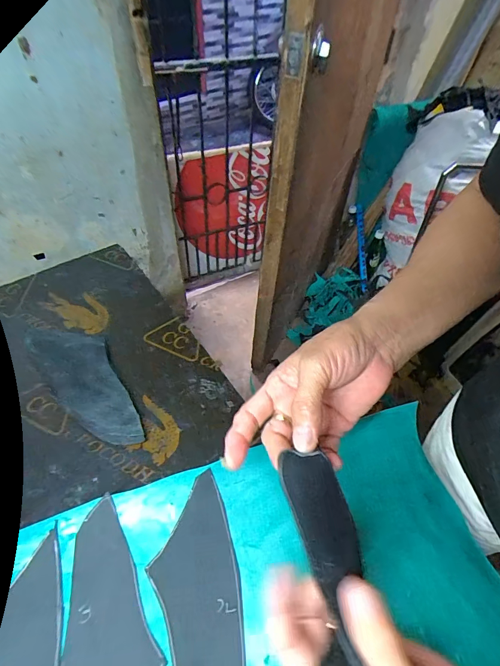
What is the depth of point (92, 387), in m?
0.411
